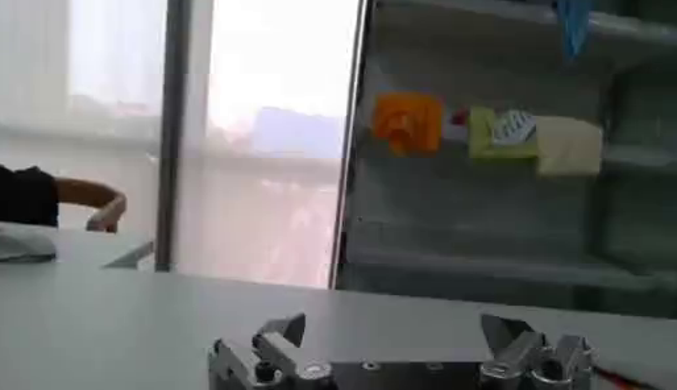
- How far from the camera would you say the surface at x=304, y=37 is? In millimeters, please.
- 1679 mm
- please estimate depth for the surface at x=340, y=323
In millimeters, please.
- 523 mm
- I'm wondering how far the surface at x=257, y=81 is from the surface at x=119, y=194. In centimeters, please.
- 64.3 cm
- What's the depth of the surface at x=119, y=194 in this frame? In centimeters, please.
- 155.4 cm
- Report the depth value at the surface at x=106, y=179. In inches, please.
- 70.2 in
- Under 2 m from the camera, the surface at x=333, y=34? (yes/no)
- yes
